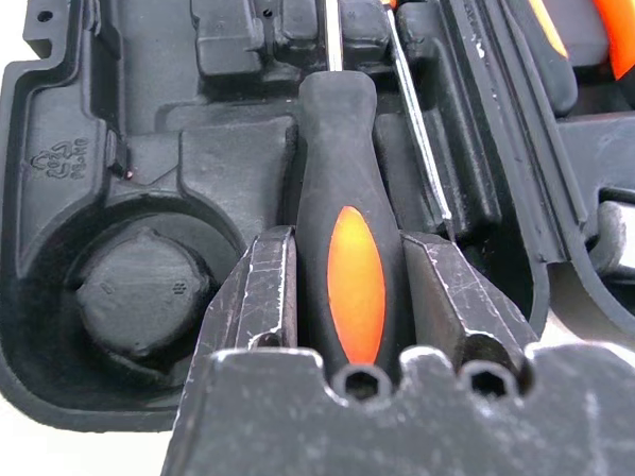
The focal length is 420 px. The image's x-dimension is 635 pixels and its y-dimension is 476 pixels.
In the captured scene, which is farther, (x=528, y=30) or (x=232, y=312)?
(x=528, y=30)

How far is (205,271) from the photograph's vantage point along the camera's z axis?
11.2 cm

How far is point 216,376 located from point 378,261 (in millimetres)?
44

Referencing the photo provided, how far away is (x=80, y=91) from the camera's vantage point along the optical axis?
0.411 feet

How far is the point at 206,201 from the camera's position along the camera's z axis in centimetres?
11.3

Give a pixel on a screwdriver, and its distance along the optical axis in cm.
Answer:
[347, 190], 9.2 cm

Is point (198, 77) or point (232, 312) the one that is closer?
point (232, 312)

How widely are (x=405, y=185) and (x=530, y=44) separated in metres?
0.065

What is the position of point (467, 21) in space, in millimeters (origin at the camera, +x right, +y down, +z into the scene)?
(48, -70, 133)

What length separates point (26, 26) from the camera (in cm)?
12.6

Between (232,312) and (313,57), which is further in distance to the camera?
(313,57)

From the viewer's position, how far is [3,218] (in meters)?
0.105

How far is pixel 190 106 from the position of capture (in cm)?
14.3

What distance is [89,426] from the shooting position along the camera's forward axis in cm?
8.8

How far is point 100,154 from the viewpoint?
0.391 feet

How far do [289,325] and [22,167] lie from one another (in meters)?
0.098

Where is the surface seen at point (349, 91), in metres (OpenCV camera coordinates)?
(0.008, -0.037, 0.104)

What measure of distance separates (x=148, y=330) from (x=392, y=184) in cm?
7.8
